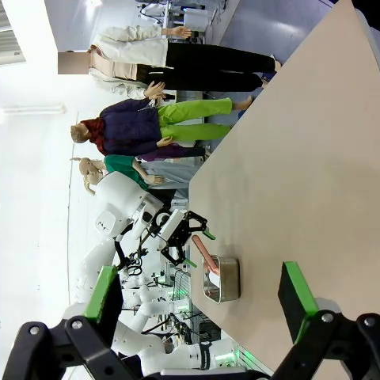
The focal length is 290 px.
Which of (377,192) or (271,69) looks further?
(271,69)

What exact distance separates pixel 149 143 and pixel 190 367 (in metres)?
2.018

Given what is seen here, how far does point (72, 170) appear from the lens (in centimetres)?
489.9

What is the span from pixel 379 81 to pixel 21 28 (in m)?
3.827

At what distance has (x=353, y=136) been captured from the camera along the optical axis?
1.066 ft

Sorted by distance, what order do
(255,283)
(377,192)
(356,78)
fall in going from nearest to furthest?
1. (377,192)
2. (356,78)
3. (255,283)

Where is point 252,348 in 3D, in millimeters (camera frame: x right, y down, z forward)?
(145, 372, 594)

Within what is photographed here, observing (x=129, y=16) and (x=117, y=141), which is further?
(x=129, y=16)

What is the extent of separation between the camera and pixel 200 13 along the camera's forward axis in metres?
3.648

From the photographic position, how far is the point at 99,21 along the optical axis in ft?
12.719

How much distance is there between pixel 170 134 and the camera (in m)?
2.646

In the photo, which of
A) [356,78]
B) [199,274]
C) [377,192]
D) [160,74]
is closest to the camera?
[377,192]

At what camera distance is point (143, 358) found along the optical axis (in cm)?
99.7

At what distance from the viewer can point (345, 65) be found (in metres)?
0.329

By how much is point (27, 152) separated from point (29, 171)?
0.368m

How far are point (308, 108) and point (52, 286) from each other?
16.606 ft

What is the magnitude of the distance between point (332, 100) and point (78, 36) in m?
4.328

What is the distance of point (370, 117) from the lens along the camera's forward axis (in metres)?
0.293

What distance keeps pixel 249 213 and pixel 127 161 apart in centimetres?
204.5

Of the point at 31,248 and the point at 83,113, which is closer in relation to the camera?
the point at 31,248

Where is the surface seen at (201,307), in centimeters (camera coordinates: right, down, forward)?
(4.3, 47.2, 109.6)

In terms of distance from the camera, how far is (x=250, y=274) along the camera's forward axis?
64.2 centimetres

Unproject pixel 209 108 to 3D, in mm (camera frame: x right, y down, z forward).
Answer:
(189, -789, 2686)
